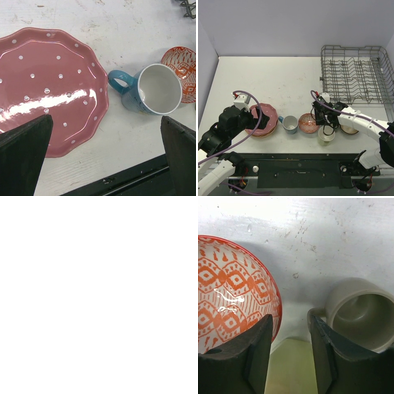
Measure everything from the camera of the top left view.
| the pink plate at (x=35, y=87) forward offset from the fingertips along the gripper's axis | 10.7 cm. |
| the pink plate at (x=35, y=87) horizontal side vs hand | Left. |
